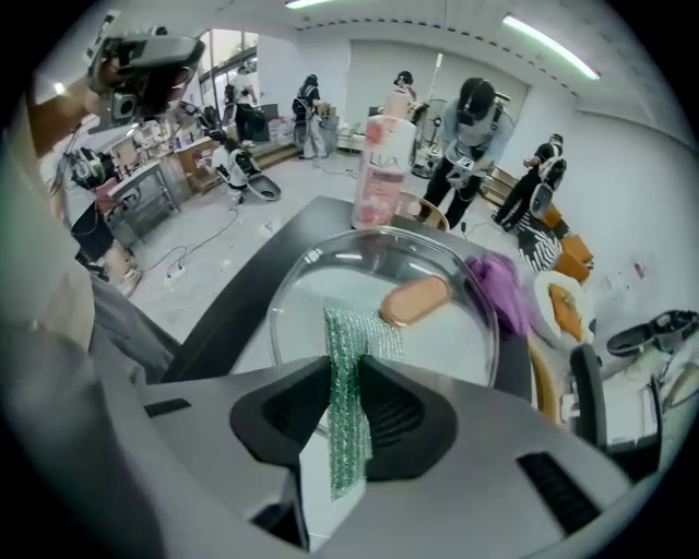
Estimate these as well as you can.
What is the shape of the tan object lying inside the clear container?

An elongated, rounded oblong

What distance is point column 234, row 297 from the camera at? Tell me briefly.

About 0.202 meters.

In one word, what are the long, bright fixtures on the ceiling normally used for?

Lighting

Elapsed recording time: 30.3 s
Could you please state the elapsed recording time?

The elapsed recording time is 30.3 seconds.

Judging from the image, how far is point column 418, row 209 from the purple rag at column 498, row 289? Tell me briefly.

My estimate is 0.895 meters.

Is point column 335, row 254 more remote from the camera than point column 315, row 234?

No.

In this picture, how far from the camera is the pink bottle at column 382, row 169? Tell me briefly.

I'd estimate 0.207 meters.

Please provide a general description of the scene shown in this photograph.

The photograph shows a bright, white-walled room in which several people are standing or working among tables and scattered equipment. In the foreground, a gripper with dark jaws holds a strip of textured material above a clear container on a dark table. Other items, including a bottle and a piece of crumpled fabric, are placed around the container.

